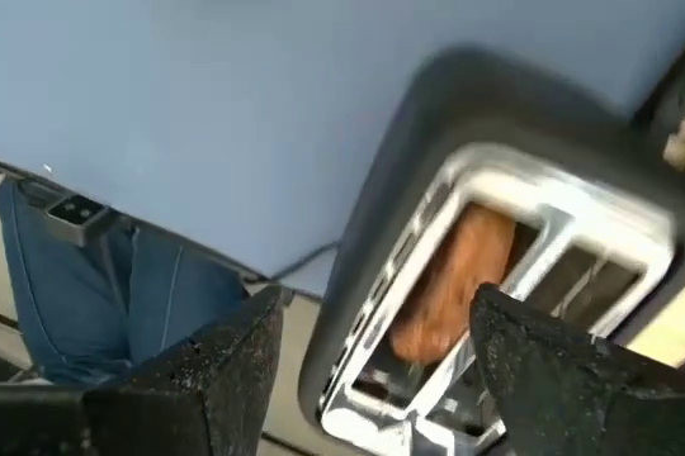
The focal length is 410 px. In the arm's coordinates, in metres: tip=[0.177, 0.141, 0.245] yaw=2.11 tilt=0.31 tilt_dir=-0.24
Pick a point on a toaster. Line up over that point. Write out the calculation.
Toaster: pixel (434, 139)
Going straight down, the gripper lands at: (401, 170)
Gap right in the picture ≈ 0.012 m
Gap up in the picture ≈ 0.015 m
Picture right, in the arm's axes = (cos(yaw), sin(yaw)) = (cos(2.11), sin(2.11)) = (-0.513, 0.858)
Picture up, in the arm's axes = (-sin(yaw), cos(yaw)) = (-0.858, -0.513)
Move = gap right × picture right + gap up × picture up = 0.012 × (-0.513, 0.858) + 0.015 × (-0.858, -0.513) = (-0.019, 0.003) m
Goal = tip + move = (0.177, 0.141) + (-0.019, 0.003) = (0.158, 0.144) m
Length of the move = √((-0.019)² + 0.003²) = 0.019 m
Lined up before the move (within 0.02 m)? 0.019 < 0.02, so yes
